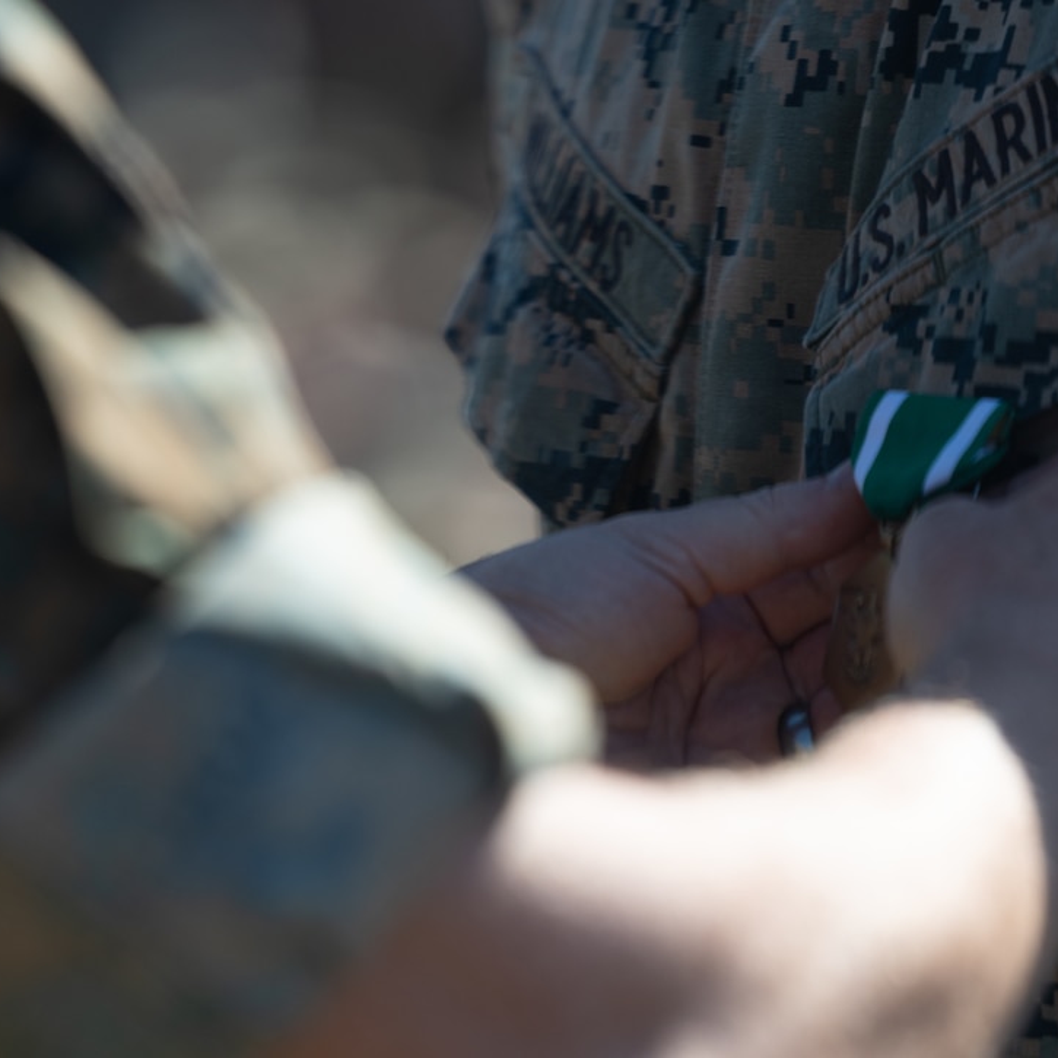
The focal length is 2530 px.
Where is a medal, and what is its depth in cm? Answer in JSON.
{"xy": [892, 493], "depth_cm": 63.2}
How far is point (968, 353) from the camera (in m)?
0.628
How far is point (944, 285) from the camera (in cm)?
63.6
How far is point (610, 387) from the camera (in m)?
0.772
